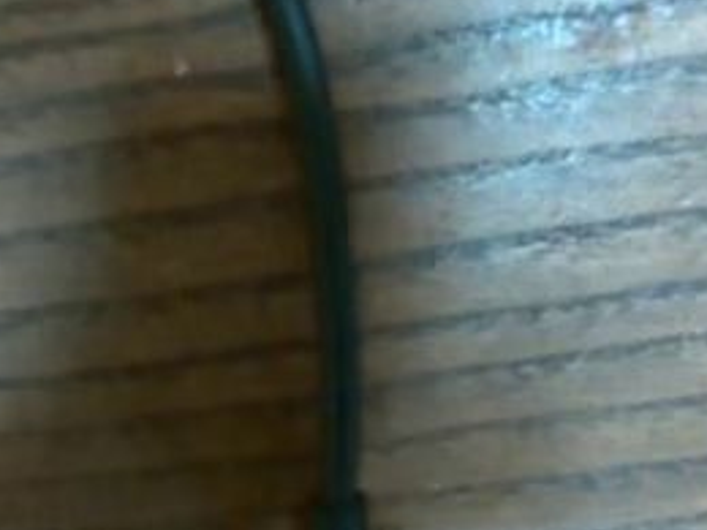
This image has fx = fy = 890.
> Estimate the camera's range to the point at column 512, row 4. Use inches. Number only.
3.5
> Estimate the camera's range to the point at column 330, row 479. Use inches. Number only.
3.7
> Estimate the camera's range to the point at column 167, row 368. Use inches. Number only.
3.6
